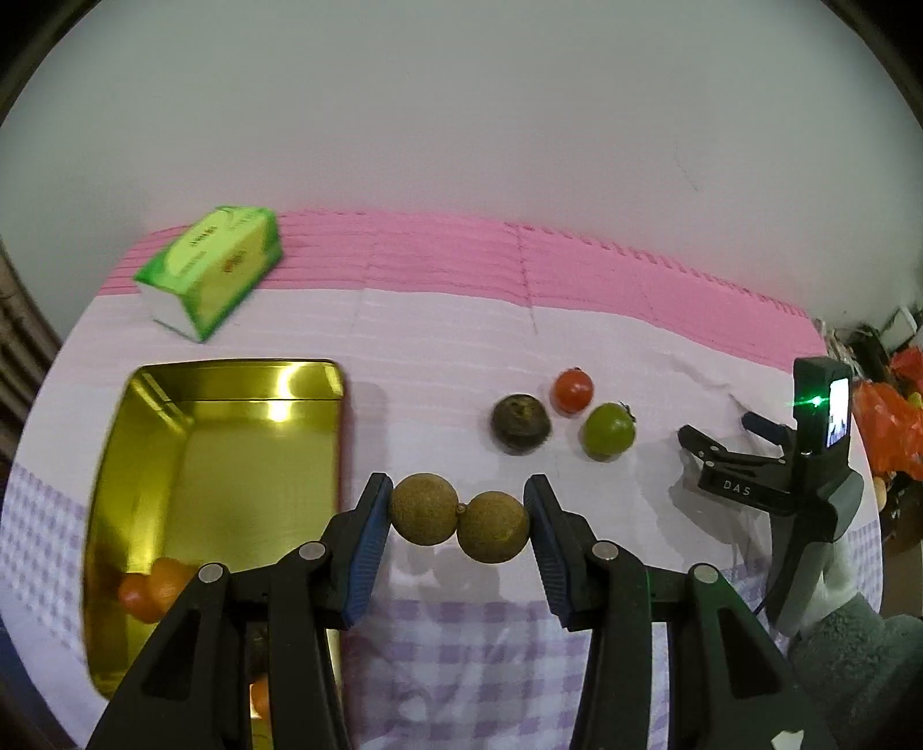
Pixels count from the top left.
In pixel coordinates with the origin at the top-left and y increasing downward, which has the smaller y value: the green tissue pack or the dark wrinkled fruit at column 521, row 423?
The green tissue pack.

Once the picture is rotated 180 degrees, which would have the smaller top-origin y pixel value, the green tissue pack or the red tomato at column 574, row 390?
The red tomato.

